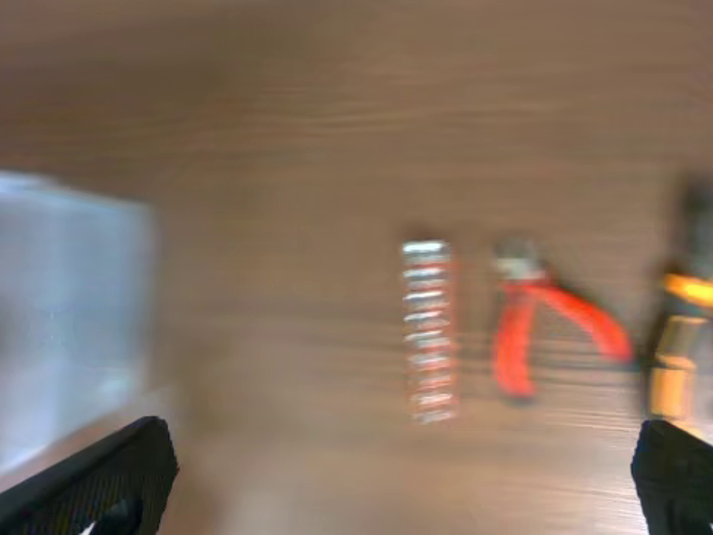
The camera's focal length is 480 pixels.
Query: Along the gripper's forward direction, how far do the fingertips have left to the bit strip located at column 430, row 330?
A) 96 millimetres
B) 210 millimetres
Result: B) 210 millimetres
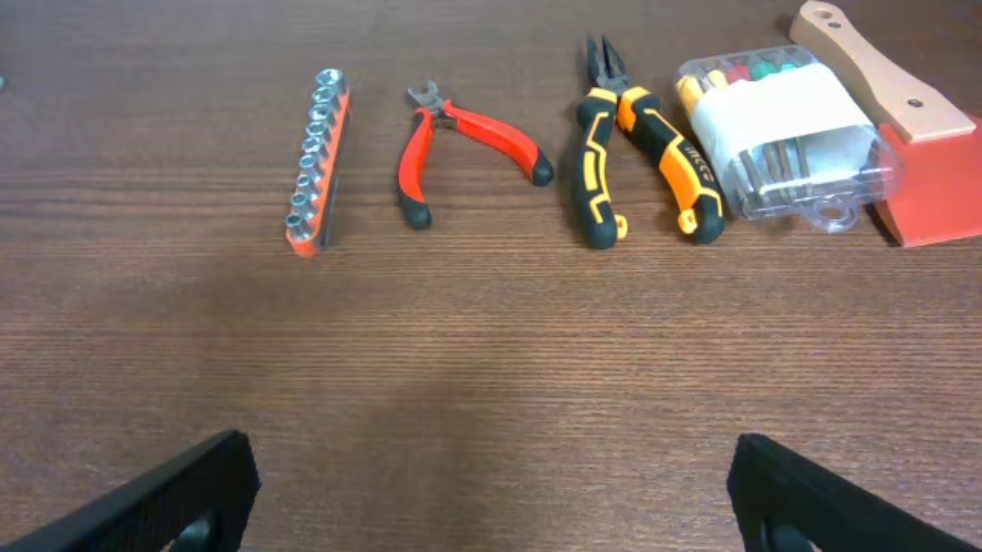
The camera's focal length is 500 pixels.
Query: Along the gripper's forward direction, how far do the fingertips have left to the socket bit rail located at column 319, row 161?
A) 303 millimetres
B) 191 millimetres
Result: B) 191 millimetres
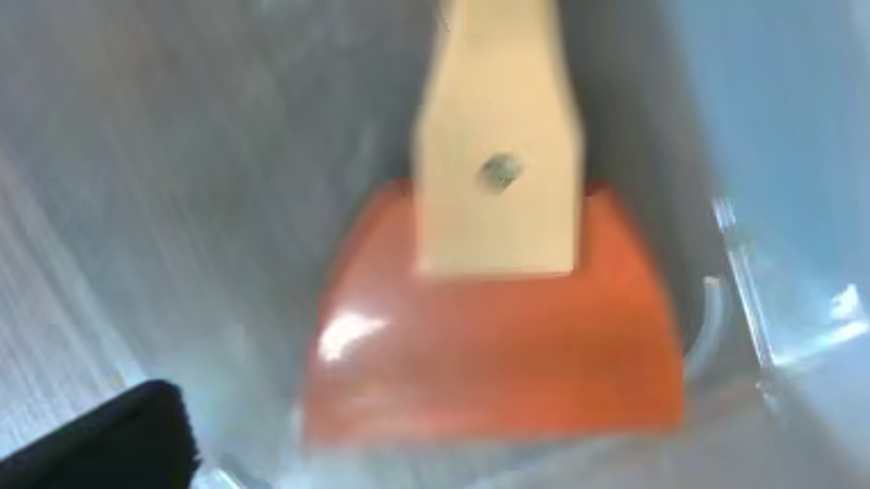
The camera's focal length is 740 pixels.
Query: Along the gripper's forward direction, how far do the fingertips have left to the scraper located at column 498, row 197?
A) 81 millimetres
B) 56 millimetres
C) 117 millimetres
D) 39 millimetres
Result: A) 81 millimetres
